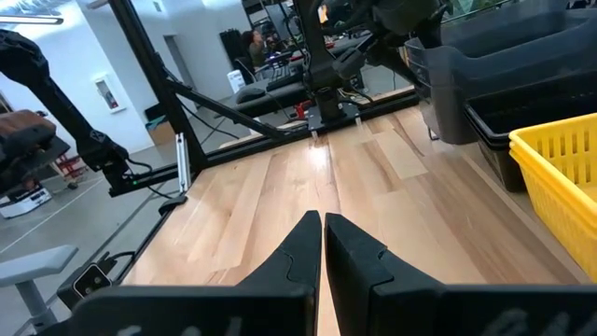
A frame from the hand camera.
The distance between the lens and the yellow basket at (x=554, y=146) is 22.8 cm.
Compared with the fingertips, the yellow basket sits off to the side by 18.5 cm to the right.
